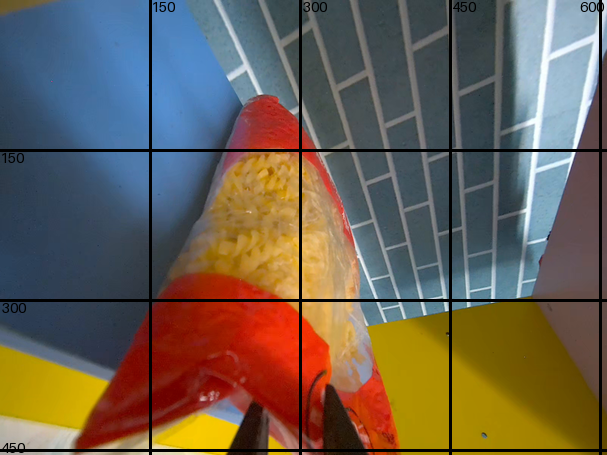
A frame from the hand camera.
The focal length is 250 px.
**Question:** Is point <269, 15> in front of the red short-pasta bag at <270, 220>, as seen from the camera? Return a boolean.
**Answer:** false

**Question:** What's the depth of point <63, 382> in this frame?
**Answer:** 154 millimetres

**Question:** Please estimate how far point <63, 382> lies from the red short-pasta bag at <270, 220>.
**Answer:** 181 millimetres

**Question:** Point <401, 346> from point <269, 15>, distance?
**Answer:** 464 millimetres

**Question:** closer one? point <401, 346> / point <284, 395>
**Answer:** point <284, 395>

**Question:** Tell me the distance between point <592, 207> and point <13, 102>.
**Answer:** 385 millimetres

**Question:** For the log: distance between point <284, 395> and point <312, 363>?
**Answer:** 13 millimetres

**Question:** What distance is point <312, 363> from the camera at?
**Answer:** 78 millimetres

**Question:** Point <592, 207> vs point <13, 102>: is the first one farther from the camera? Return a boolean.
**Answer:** true

